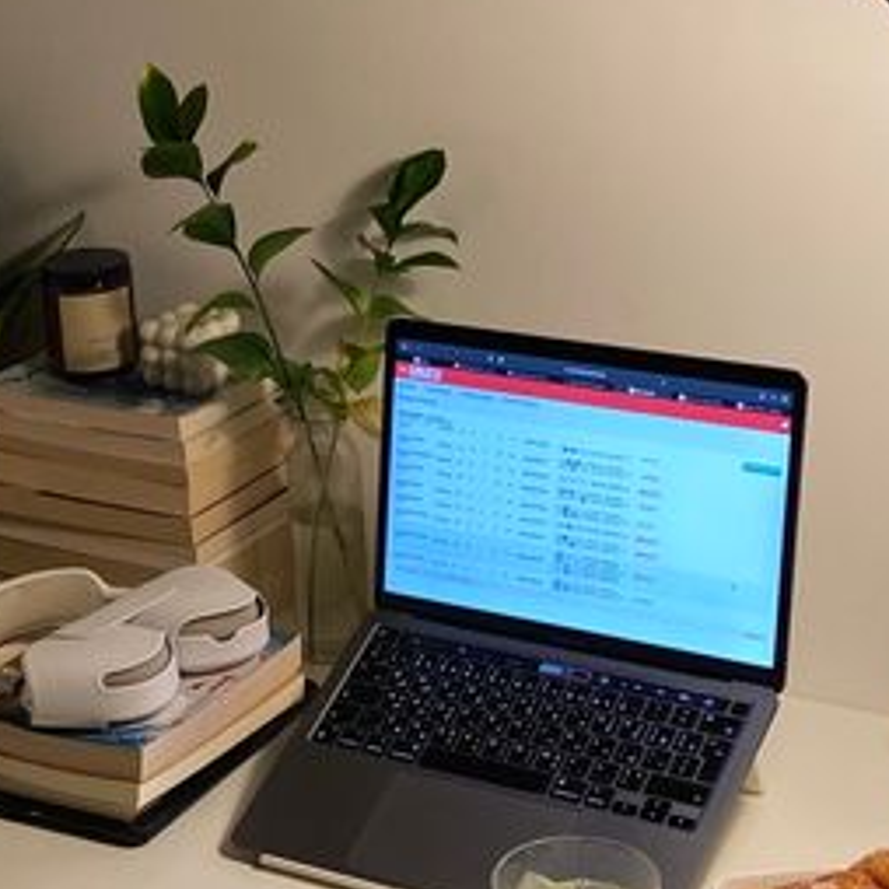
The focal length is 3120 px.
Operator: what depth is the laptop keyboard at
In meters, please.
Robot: 1.62
